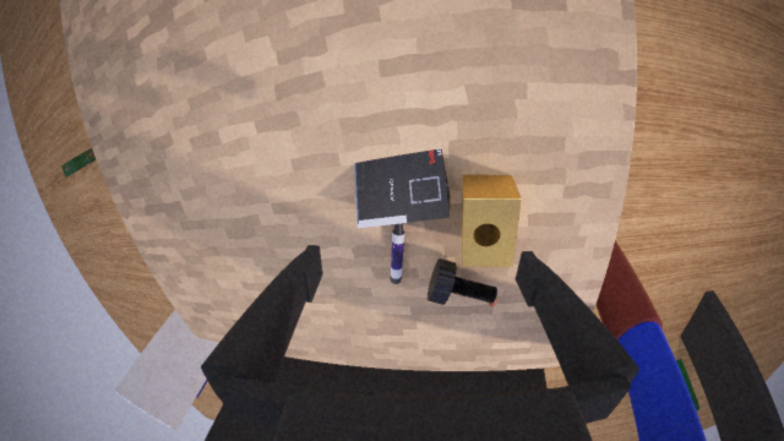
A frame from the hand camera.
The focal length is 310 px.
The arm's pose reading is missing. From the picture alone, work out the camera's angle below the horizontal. about 57 degrees
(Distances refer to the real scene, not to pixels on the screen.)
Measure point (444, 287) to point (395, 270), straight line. about 6.5 centimetres
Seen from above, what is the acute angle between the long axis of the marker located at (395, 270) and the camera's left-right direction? about 88 degrees
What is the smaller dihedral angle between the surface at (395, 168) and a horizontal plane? about 39 degrees
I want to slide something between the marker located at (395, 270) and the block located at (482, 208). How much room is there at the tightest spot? about 6.0 centimetres
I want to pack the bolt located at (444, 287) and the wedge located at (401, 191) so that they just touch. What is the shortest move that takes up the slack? about 6.3 centimetres
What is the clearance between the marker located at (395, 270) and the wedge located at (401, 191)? about 0.4 centimetres
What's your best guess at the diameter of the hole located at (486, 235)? about 2.4 centimetres
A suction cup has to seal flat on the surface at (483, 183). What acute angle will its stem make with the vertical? about 90 degrees
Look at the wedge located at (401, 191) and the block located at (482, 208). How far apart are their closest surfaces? about 1.2 centimetres
